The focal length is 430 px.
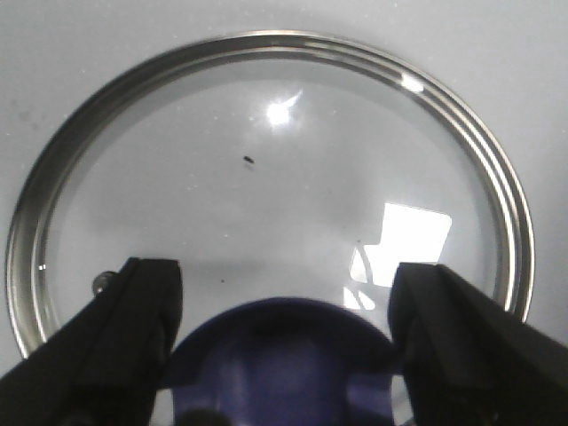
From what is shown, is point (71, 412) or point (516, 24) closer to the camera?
point (71, 412)

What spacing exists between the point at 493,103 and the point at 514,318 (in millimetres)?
83

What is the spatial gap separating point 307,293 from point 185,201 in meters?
0.055

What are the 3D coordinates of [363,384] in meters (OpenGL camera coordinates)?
(0.019, -0.046, -0.105)

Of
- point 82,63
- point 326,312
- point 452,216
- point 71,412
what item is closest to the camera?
point 71,412

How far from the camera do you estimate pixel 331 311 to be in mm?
99

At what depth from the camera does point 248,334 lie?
10.0 centimetres

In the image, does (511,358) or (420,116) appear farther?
(420,116)

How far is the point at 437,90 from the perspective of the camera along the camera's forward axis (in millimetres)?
141

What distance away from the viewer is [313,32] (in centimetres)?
13.3

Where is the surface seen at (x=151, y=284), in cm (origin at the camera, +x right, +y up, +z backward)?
(-2.9, -2.0, -9.6)

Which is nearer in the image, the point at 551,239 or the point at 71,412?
the point at 71,412

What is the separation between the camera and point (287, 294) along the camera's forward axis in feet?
0.519

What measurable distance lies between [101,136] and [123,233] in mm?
33

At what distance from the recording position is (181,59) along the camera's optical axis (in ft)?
0.434

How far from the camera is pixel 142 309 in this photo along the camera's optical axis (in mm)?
88

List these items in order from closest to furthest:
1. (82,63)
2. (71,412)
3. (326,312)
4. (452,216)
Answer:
(71,412) < (326,312) < (82,63) < (452,216)

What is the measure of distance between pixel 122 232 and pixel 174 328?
5.9cm

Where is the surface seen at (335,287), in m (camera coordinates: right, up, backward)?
(0.018, -0.034, -0.159)

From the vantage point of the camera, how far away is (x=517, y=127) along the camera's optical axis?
0.147m

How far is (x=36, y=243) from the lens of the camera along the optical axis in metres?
0.144
